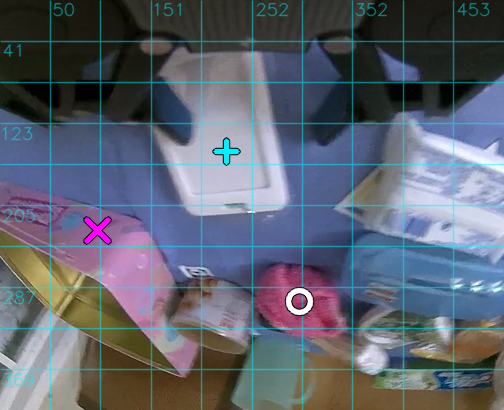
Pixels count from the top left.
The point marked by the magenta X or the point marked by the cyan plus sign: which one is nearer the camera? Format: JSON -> {"result": "point marked by the cyan plus sign"}
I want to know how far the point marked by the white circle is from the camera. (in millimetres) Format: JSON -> {"result_mm": 220}
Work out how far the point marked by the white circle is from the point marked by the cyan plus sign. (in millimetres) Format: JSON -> {"result_mm": 123}
